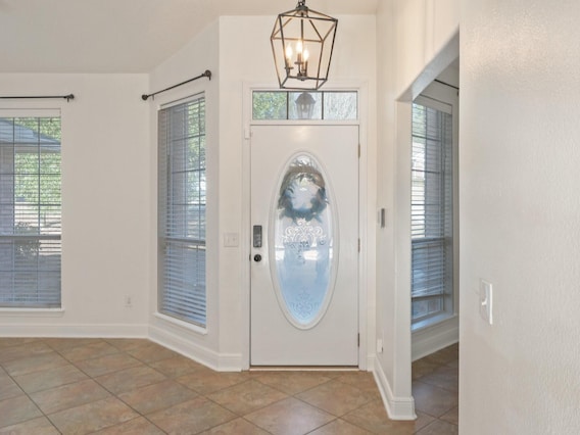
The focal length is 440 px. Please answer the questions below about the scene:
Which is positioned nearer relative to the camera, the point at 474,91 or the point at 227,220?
the point at 474,91

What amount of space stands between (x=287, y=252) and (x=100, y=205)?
2088 mm

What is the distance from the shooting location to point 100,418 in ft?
8.92

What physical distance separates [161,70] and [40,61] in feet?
3.66

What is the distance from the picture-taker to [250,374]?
3.41 m

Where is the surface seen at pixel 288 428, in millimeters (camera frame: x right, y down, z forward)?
(-8, 1223, 2579)

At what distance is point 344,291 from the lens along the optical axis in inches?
137

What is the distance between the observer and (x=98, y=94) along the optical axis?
4.42m

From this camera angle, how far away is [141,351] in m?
3.96

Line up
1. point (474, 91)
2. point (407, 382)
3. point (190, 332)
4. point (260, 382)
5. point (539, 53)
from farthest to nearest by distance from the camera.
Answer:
point (190, 332) > point (260, 382) > point (407, 382) > point (474, 91) > point (539, 53)

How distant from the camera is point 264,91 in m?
3.51

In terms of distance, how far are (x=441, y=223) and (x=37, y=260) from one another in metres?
3.98

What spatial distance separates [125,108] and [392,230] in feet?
9.81

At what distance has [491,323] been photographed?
129 cm

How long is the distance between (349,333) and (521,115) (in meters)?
2.64

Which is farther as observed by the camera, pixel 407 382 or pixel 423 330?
pixel 423 330

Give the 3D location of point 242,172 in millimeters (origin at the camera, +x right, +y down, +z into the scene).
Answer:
(-371, -355, 3492)

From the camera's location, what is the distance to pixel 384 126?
3.10 metres

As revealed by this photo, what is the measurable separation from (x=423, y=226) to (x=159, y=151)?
255 cm

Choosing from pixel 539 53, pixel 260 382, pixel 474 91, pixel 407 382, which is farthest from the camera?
pixel 260 382

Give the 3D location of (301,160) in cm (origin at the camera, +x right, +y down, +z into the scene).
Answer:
(9, -44, 349)

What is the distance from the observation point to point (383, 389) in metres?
2.98

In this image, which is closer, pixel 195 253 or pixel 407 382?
pixel 407 382
